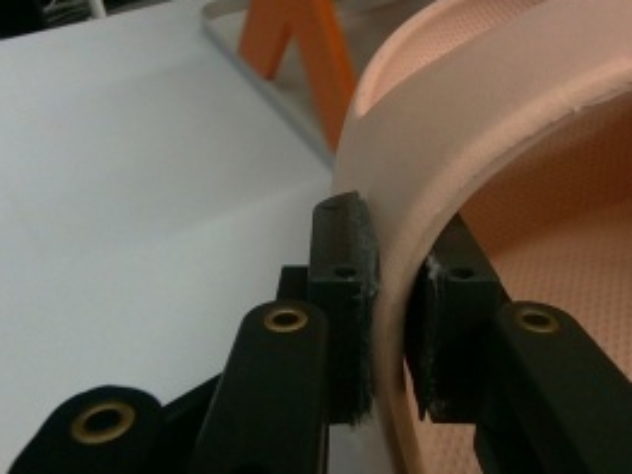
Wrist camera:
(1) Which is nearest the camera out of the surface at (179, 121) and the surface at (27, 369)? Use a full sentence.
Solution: In the comparison between the surface at (179, 121) and the surface at (27, 369), the closer to the camera is the surface at (27, 369).
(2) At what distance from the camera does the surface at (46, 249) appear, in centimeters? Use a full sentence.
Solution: The surface at (46, 249) lies at roughly 21.9 centimeters from the camera.
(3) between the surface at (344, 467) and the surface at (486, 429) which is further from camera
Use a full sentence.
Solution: Checking the surface at (344, 467) against the surface at (486, 429), the farther from the camera turns out to be the surface at (344, 467).
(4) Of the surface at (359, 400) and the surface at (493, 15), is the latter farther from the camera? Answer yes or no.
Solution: yes
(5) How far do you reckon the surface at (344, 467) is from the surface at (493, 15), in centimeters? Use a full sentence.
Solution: distance from the surface at (344, 467) to the surface at (493, 15) is roughly 15.7 centimeters
